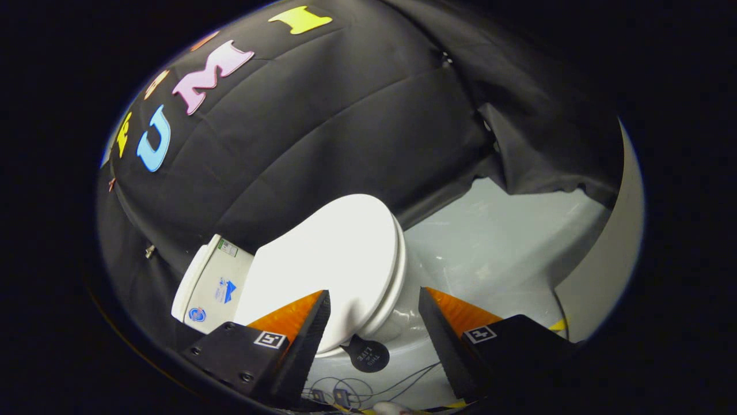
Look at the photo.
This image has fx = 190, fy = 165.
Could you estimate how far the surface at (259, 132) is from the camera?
Approximately 49.9 cm.

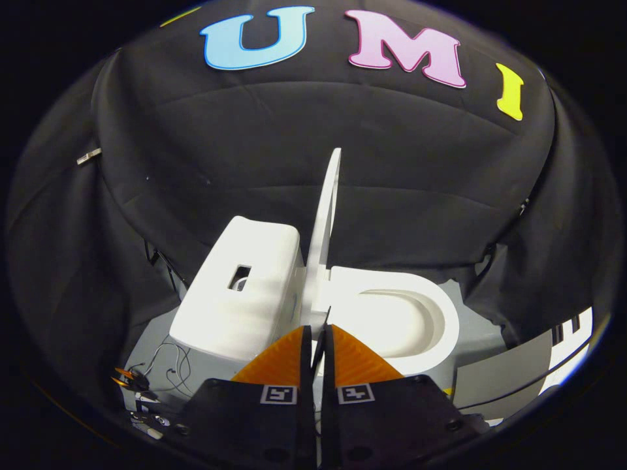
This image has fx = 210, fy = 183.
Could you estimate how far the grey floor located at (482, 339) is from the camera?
Approximately 75.9 cm.

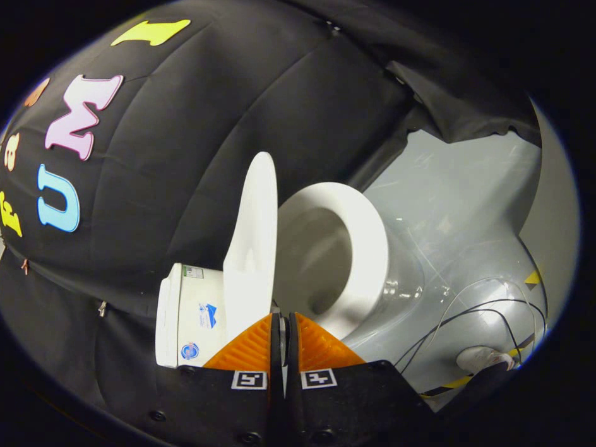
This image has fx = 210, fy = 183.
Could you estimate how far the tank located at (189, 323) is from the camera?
Approximately 39.4 cm.

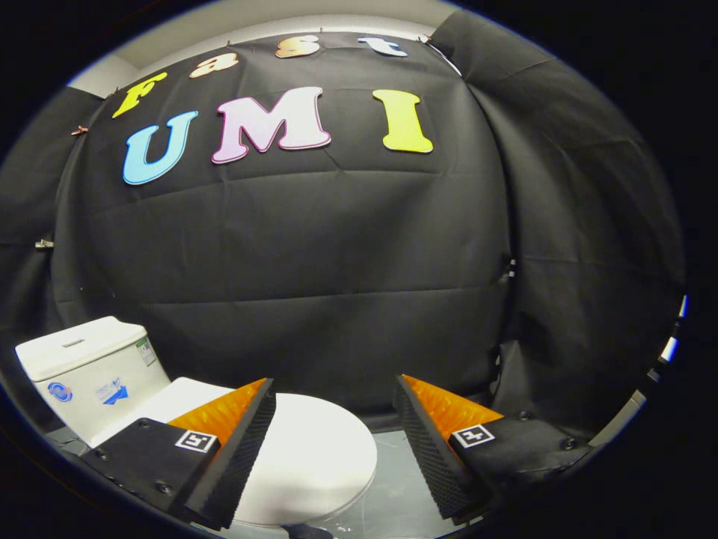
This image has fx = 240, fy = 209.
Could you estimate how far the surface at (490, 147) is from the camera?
Approximately 68.9 cm.

